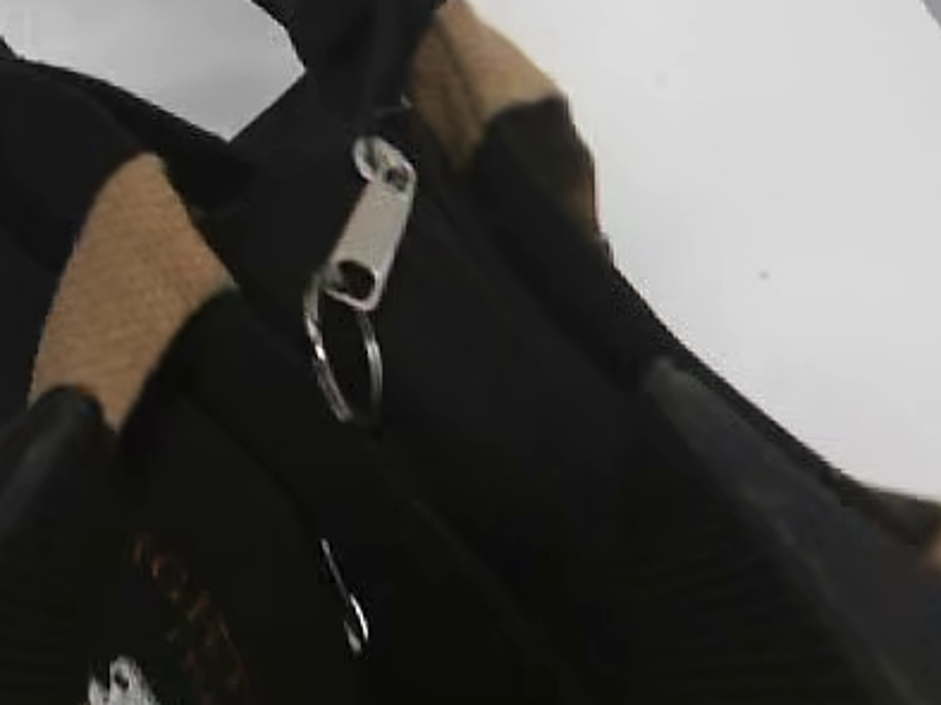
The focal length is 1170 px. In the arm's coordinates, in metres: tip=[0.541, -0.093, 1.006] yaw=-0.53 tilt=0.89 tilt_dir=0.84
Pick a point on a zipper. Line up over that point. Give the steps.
Zipper: at (361, 247)
Going straight down, the gripper lands at: (240, 604)
Error right in the picture ≈ 0.011 m
Error up in the picture ≈ 0.049 m
Picture right, in the arm's axes = (cos(yaw), sin(yaw)) = (cos(-0.53), sin(-0.53)) = (0.863, -0.506)
Picture up, in the arm's axes = (-sin(yaw), cos(yaw)) = (0.506, 0.863)
Move = error right * picture right + error up * picture up = 0.011 * (0.863, -0.506) + 0.049 * (0.506, 0.863) = (0.034, 0.037) m
Goal = tip + move = (0.541, -0.093) + (0.034, 0.037) = (0.575, -0.056) m
Length of the move = sqrt(0.034^2 + 0.037^2) = 0.050 m
Lined up already (within 0.02 m)? 0.050 >= 0.02, so no
